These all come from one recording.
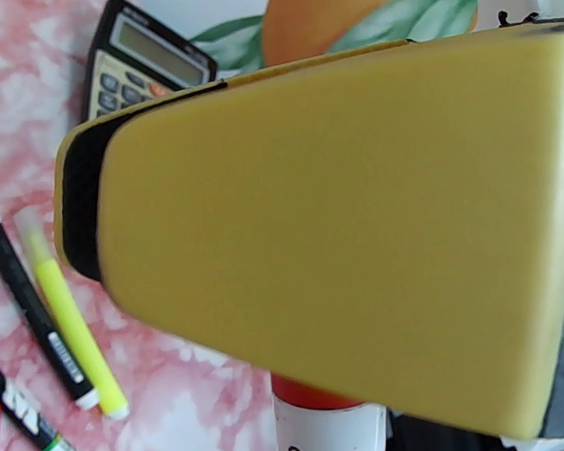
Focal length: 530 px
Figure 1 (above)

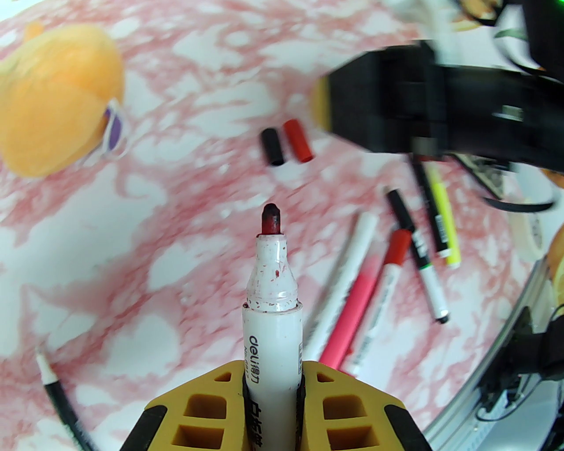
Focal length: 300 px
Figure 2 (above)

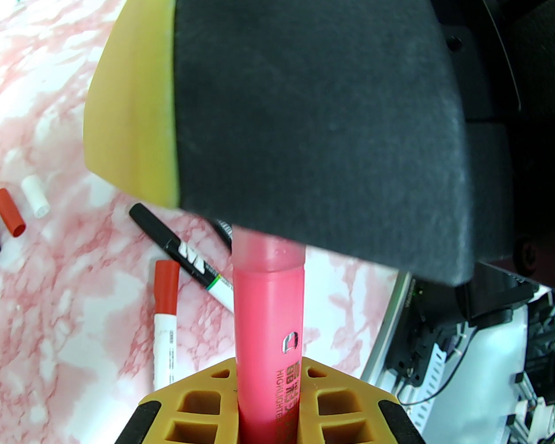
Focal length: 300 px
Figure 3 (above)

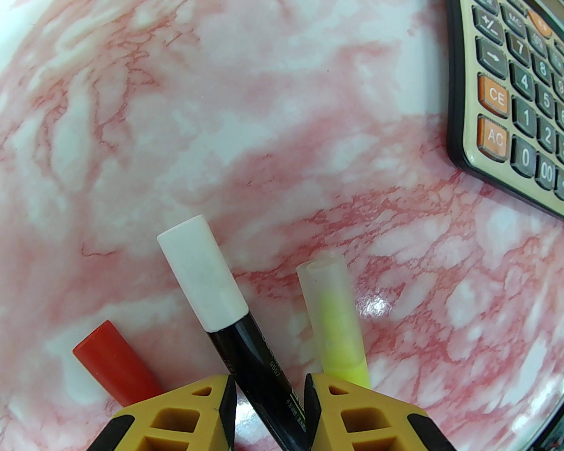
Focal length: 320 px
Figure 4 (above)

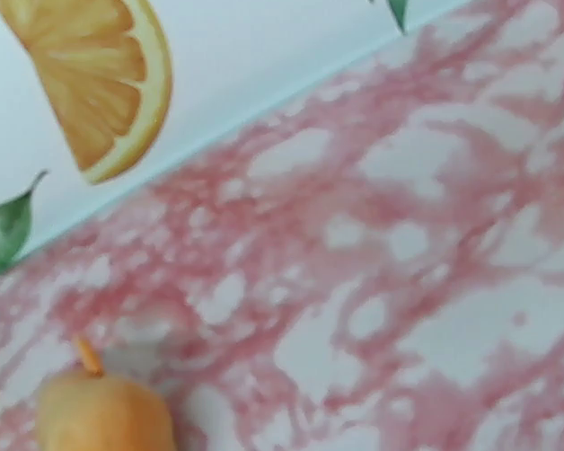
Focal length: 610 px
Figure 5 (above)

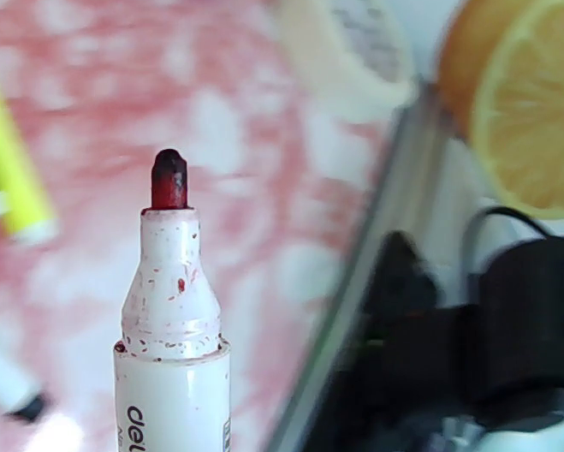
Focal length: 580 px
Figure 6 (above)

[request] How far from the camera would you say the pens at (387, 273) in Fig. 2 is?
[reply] 239 mm
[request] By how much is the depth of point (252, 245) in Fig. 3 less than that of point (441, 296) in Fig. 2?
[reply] 197 mm
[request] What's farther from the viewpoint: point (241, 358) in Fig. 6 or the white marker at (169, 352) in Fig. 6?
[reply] point (241, 358) in Fig. 6
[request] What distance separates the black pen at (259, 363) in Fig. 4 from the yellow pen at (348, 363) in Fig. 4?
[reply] 29 mm
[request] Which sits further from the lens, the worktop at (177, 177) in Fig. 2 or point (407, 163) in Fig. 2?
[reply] point (407, 163) in Fig. 2
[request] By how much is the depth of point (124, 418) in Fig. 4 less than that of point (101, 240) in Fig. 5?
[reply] 568 mm
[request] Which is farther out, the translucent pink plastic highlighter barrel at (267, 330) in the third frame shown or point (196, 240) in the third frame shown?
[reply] point (196, 240) in the third frame shown
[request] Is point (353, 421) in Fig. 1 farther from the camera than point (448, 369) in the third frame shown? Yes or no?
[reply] no
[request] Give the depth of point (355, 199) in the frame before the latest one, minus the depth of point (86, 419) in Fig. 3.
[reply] 311 mm
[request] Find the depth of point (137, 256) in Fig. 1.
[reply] 40 mm
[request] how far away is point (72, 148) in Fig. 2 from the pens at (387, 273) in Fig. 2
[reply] 255 mm
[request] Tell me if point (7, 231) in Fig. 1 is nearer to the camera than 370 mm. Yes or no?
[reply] yes
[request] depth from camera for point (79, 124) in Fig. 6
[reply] 230 mm
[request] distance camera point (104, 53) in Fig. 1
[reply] 397 mm
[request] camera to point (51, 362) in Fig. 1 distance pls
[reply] 259 mm
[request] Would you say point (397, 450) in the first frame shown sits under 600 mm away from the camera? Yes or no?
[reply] yes
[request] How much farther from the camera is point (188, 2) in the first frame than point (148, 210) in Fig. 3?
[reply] 367 mm
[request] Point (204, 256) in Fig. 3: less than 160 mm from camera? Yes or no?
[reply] no
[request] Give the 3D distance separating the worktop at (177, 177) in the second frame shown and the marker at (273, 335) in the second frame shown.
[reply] 175 mm
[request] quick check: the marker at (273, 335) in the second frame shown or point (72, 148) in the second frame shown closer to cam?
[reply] the marker at (273, 335) in the second frame shown
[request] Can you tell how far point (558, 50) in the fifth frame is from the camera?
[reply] 380 mm
